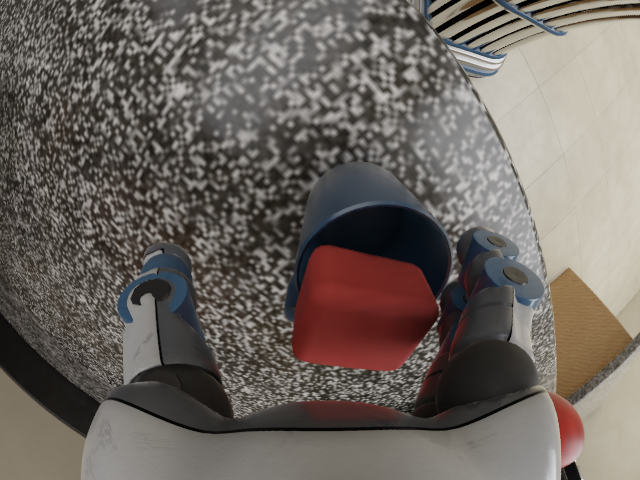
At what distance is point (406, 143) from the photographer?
192 millimetres

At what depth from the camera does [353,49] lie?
0.16 meters

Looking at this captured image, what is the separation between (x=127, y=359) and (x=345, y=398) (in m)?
0.43

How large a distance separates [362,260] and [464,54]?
1.02 m

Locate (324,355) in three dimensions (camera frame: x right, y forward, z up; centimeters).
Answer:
(0.2, 11.0, -5.2)

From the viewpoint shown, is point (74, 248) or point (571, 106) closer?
point (74, 248)

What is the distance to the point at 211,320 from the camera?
29.4cm

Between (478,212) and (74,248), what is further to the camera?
(74,248)

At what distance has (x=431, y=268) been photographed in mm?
158

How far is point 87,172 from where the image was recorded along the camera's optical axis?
197 mm

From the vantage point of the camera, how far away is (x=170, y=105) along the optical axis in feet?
0.57

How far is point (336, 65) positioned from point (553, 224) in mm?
1882

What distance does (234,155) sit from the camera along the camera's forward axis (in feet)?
0.65

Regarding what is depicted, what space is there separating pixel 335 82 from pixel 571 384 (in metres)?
2.03

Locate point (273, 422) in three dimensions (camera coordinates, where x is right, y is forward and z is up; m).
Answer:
(-0.007, 0.031, -0.026)

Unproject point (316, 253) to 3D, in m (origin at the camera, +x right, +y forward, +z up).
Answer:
(-0.002, 0.117, -0.006)

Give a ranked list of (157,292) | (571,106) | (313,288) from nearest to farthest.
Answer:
(157,292)
(313,288)
(571,106)

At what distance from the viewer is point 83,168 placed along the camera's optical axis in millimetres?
194

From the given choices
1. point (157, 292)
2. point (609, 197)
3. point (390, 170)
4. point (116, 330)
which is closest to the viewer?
point (157, 292)

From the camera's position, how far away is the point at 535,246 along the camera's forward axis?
9.42 inches

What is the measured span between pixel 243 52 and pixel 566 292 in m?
2.32

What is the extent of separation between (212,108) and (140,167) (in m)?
0.09

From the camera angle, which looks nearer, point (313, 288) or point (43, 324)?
point (313, 288)
